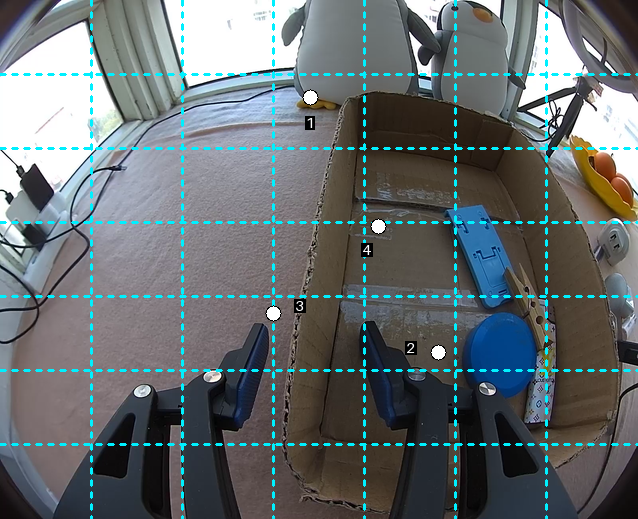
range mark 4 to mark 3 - 9.3 cm
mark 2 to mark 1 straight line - 35.3 cm
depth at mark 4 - 16.9 cm
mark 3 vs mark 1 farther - mark 1
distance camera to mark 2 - 12.0 cm
